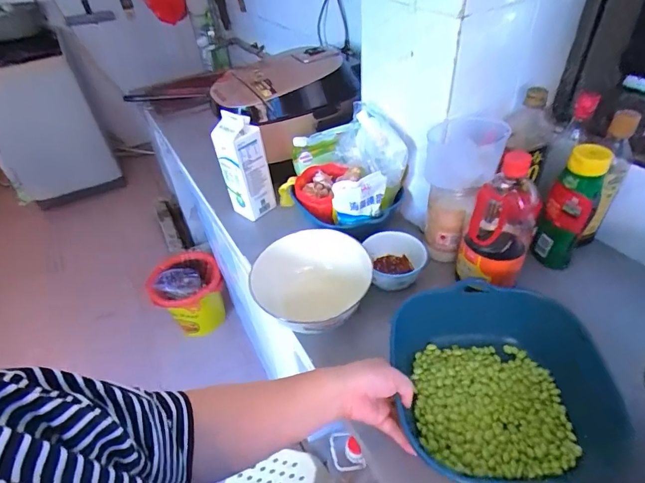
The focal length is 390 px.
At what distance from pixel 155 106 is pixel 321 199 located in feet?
2.89

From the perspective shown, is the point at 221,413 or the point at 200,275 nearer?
the point at 221,413

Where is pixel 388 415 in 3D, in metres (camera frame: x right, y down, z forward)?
(0.079, 0.210, 0.471)

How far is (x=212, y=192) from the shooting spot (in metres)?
1.45

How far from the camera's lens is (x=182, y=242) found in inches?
69.57

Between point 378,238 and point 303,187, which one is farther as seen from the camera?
point 303,187

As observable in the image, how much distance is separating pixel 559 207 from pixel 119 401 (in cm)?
66.4

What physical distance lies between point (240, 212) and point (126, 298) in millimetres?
1581

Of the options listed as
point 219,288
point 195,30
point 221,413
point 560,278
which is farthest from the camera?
point 195,30

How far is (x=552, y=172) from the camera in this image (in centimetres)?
72.1

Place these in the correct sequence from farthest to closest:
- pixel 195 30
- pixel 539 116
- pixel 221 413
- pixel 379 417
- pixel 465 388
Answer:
1. pixel 195 30
2. pixel 539 116
3. pixel 465 388
4. pixel 379 417
5. pixel 221 413

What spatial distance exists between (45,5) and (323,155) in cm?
176.5

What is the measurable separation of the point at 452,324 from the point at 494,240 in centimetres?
15.1

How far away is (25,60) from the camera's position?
62.26 inches

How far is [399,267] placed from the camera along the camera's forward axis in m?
0.73

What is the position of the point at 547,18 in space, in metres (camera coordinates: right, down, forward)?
(0.362, -0.360, 0.630)

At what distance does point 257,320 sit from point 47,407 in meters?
0.91

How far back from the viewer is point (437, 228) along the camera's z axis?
0.69 metres

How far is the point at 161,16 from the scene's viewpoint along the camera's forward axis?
149.3 cm

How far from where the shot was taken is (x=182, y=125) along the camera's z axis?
50.52 inches

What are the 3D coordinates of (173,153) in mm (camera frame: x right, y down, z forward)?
(-526, -313, 1381)

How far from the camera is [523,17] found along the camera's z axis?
604 mm

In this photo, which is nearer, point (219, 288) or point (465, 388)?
point (465, 388)
